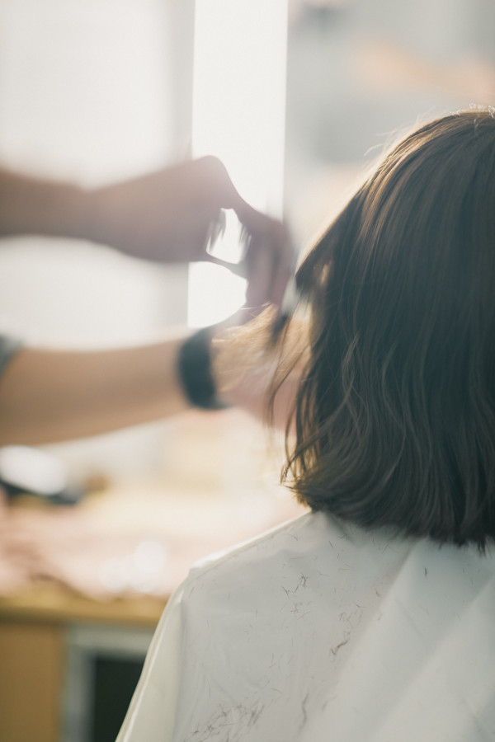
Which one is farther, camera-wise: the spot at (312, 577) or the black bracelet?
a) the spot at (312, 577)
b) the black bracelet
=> b
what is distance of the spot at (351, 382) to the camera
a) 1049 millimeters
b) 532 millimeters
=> b
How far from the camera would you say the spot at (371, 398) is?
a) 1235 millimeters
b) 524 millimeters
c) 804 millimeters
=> b
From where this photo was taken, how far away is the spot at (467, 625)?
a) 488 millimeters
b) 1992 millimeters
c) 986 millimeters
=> a
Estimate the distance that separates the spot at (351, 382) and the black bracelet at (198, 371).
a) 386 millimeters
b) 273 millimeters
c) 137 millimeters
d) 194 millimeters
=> d
